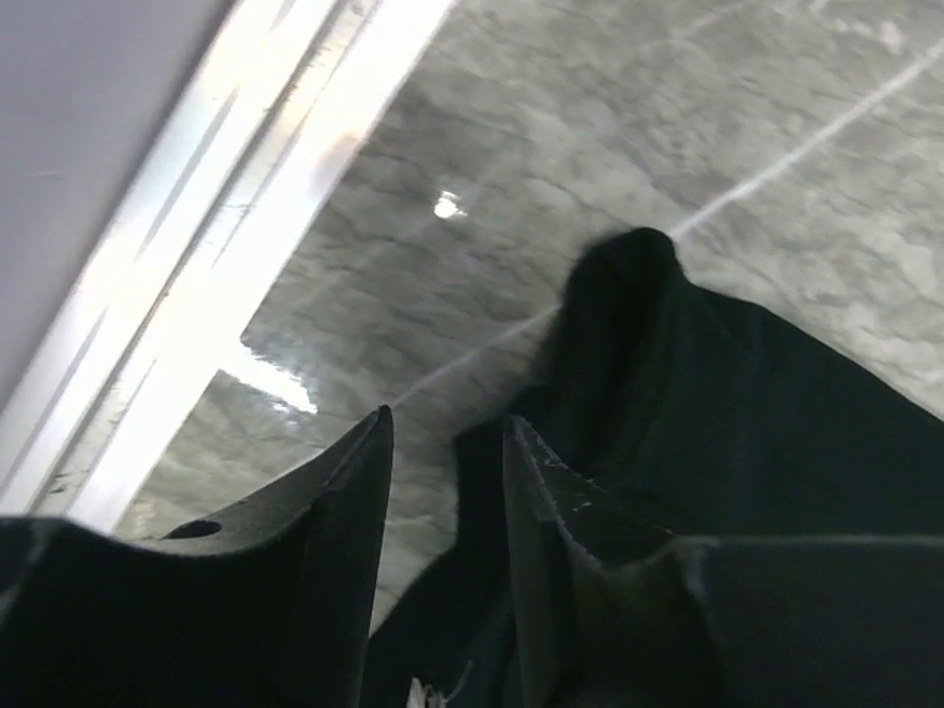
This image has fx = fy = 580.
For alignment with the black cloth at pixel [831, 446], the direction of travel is right.
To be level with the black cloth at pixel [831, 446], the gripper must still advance 2.0 cm.
